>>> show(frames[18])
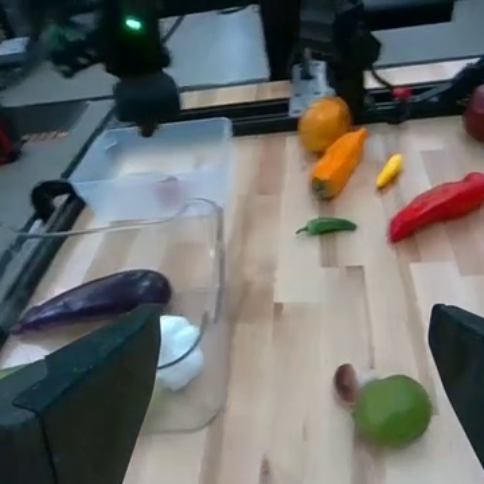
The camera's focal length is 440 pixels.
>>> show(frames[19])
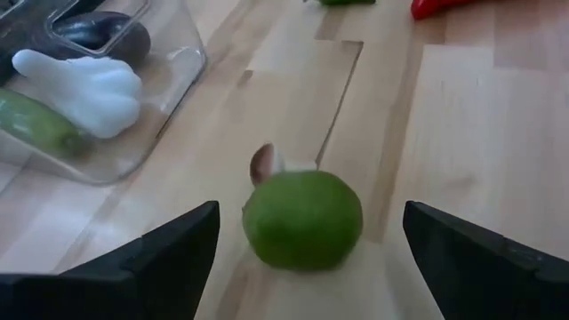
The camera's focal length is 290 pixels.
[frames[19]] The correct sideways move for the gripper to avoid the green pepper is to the right.
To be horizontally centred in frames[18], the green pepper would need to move left.
